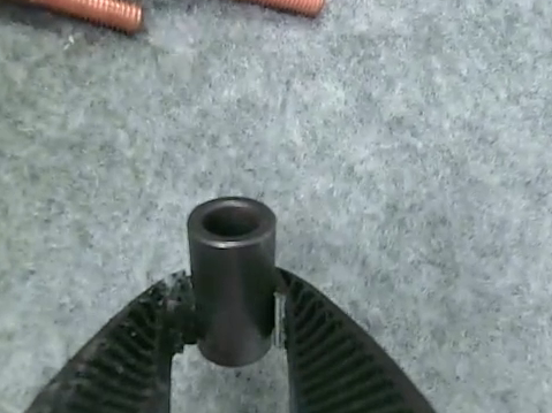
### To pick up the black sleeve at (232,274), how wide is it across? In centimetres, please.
2.1 centimetres.

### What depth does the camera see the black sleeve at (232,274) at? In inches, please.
4.4 inches.

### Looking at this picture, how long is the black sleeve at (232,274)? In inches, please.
1.6 inches.

